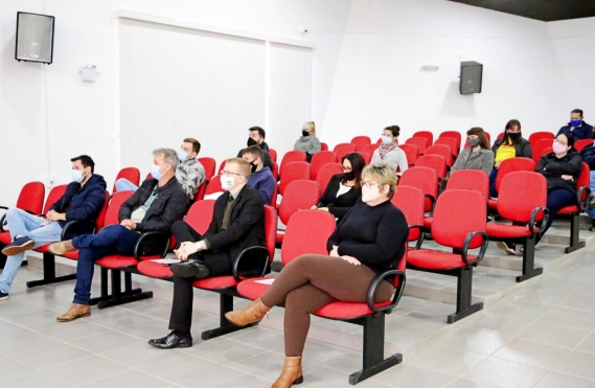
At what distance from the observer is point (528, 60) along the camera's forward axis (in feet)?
34.0

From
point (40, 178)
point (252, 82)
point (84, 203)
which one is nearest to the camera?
point (84, 203)

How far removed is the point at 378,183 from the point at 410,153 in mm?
4813

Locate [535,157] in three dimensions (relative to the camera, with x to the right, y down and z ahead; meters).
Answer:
(3.23, -0.49, 7.83)

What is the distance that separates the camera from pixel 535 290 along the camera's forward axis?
4490 mm

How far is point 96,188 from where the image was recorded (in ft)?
16.0

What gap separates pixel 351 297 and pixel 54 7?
18.8 feet

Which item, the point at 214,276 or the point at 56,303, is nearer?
the point at 214,276

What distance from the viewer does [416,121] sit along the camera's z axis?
10786 millimetres

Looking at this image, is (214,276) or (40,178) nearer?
(214,276)

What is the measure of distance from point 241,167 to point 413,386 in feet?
5.61

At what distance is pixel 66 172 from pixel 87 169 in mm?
2374

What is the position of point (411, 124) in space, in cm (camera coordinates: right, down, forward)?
(213, -129, 1082)

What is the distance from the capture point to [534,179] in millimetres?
4771

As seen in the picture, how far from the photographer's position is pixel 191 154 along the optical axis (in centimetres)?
583

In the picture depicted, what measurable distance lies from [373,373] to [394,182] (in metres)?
1.03

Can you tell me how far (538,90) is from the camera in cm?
1040

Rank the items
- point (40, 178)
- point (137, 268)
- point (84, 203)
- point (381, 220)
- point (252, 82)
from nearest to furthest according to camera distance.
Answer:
point (381, 220) < point (137, 268) < point (84, 203) < point (40, 178) < point (252, 82)

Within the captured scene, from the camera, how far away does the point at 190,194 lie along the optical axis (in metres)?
5.42

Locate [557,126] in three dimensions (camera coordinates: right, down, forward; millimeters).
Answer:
(4686, -1223, 10394)

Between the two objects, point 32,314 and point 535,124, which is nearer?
point 32,314

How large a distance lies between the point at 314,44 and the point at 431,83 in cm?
227

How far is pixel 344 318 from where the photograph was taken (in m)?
2.95
